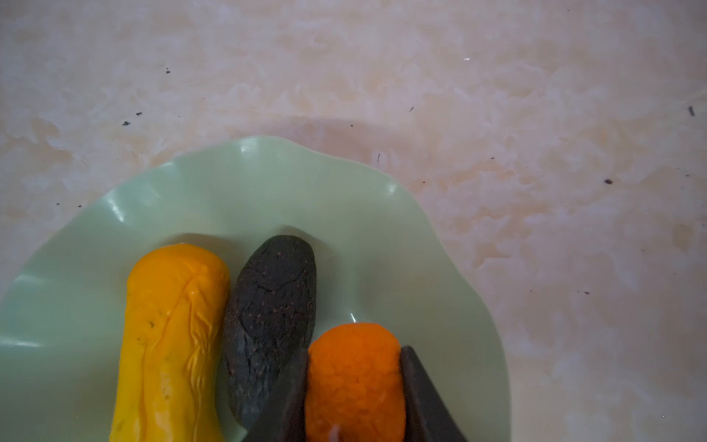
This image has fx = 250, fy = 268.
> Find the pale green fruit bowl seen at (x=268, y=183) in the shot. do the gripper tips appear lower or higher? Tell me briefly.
The gripper tips are lower in the shot.
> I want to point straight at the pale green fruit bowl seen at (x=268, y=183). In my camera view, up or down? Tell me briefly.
The answer is up.
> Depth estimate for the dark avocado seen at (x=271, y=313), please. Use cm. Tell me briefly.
Its depth is about 11.9 centimeters.
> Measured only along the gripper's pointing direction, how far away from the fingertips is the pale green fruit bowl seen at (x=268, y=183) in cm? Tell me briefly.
It's 6.5 centimeters.
